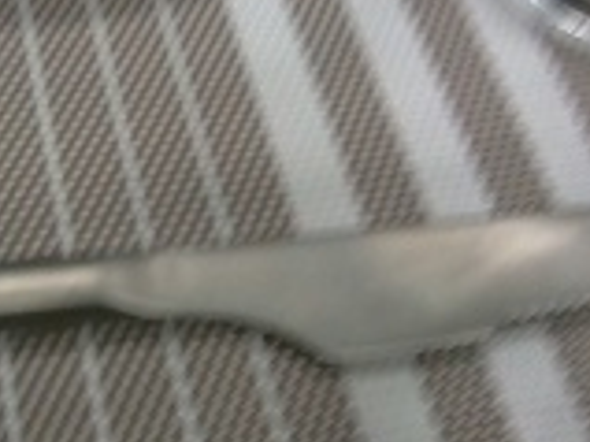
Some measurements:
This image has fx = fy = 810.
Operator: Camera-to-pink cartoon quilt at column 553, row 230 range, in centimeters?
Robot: Pink cartoon quilt not found
